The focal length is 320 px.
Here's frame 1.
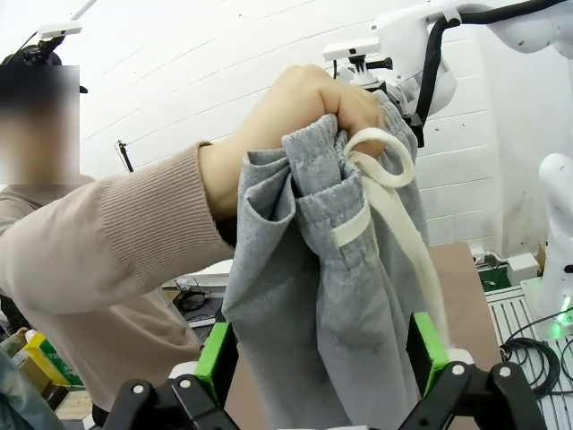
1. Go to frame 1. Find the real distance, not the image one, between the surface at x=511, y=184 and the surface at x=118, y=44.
8.4 feet
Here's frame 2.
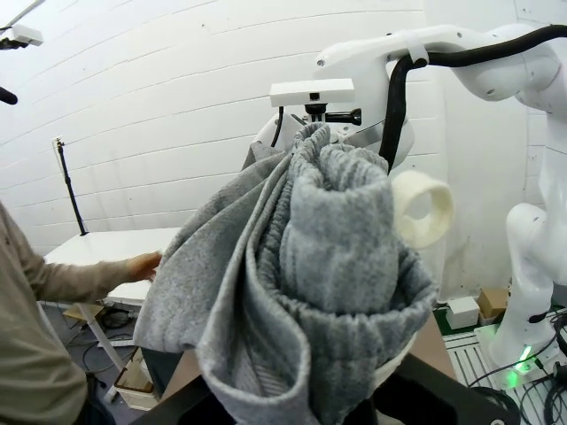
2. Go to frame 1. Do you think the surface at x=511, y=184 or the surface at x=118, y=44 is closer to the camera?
the surface at x=511, y=184
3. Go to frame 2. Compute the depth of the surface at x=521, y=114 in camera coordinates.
4.4 feet
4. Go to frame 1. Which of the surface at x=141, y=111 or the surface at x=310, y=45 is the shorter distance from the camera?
the surface at x=310, y=45
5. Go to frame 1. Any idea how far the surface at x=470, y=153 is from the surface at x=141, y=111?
6.6 feet
